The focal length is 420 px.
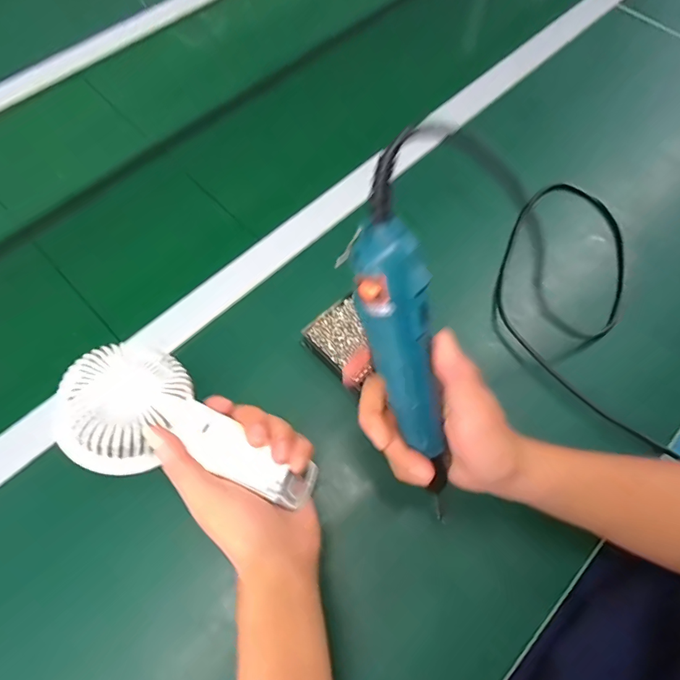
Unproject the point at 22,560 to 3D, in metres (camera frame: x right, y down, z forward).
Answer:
(-0.537, 0.373, 0.713)

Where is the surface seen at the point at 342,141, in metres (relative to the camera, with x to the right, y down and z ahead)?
(0.006, -0.521, 1.107)

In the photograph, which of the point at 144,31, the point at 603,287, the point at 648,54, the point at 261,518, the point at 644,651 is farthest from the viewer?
the point at 144,31

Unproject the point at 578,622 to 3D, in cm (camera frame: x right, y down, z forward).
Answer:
(22.3, 26.3, 39.3)

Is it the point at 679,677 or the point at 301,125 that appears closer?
the point at 679,677

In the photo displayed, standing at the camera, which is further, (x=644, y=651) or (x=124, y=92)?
(x=124, y=92)

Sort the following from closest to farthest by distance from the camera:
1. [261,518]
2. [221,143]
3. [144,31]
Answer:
[261,518]
[144,31]
[221,143]

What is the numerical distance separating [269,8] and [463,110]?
75.3 cm

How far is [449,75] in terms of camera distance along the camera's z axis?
131.1 cm

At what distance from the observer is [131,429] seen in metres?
0.27

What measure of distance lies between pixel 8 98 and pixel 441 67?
1135 millimetres

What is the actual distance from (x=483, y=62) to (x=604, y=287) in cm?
112.3

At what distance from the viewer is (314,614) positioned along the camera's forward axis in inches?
10.74

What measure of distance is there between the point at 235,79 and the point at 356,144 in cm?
38.6

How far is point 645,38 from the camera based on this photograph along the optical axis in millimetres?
649

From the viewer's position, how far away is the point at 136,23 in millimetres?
828

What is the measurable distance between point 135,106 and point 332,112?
0.46 m

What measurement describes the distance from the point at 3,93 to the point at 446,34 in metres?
1.14

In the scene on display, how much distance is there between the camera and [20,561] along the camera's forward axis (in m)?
0.71

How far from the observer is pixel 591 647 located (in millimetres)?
359

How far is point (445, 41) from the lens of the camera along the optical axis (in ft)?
4.10

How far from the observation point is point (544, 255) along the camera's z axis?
47.2 centimetres

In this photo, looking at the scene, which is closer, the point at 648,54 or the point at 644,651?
the point at 644,651
